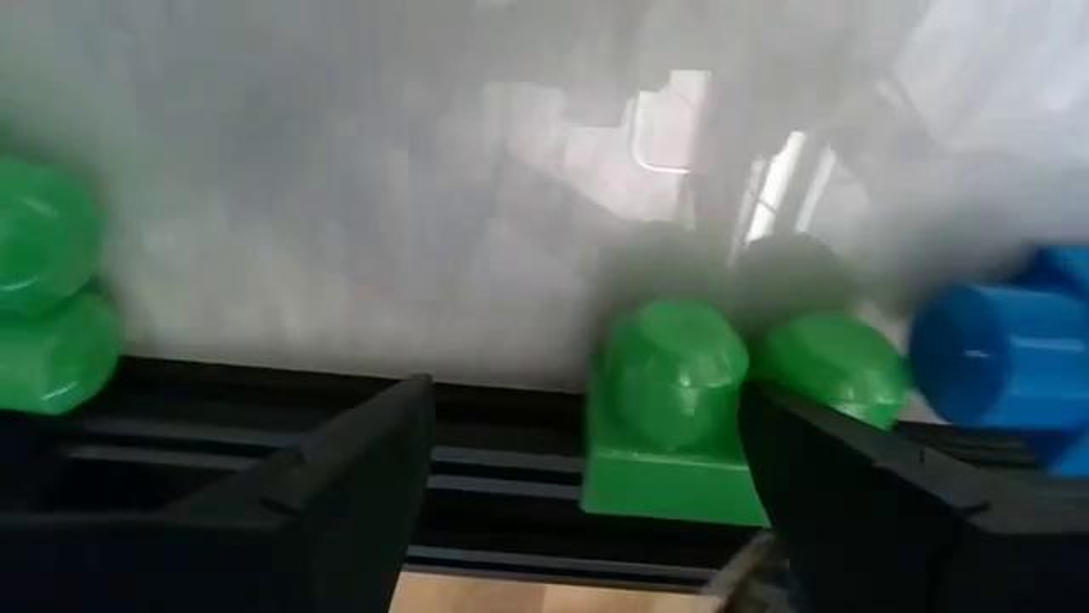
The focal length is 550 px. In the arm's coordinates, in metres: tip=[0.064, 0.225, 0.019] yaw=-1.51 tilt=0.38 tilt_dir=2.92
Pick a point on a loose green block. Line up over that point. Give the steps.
Loose green block: pixel (669, 406)
Where the gripper would land: (598, 380)
Offset right in the image ≈ 0.013 m
Offset up in the image ≈ 0.003 m
Image right, in the arm's axes = (cos(yaw), sin(yaw)) = (cos(-1.51), sin(-1.51)) = (0.061, -0.998)
Image up, in the arm's axes = (-sin(yaw), cos(yaw)) = (0.998, 0.061)
Move = offset right × image right + offset up × image up = 0.013 × (0.061, -0.998) + 0.003 × (0.998, 0.061) = (0.004, -0.013) m
New position = tip + move = (0.064, 0.225) + (0.004, -0.013) = (0.068, 0.212) m
Distance to move = √(0.004² + (-0.013)²) = 0.014 m
Lined up to begin with (within 0.02 m)? 0.014 < 0.02, so yes
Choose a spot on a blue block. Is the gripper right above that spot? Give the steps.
Blue block: pixel (1011, 348)
Where the gripper would land: (598, 380)
Offset right in the image ≈ 0.072 m
Offset up in the image ≈ 0.017 m
Image right, in the arm's axes = (cos(yaw), sin(yaw)) = (cos(-1.51), sin(-1.51)) = (0.061, -0.998)
Image up, in the arm's axes = (-sin(yaw), cos(yaw)) = (0.998, 0.061)
Move = offset right × image right + offset up × image up = 0.072 × (0.061, -0.998) + 0.017 × (0.998, 0.061) = (0.021, -0.071) m
New position = tip + move = (0.064, 0.225) + (0.021, -0.071) = (0.085, 0.154) m
Distance to move = √(0.021² + (-0.071)²) = 0.074 m
Lined up (within 0.02 m)? 0.074 ≥ 0.02, so no
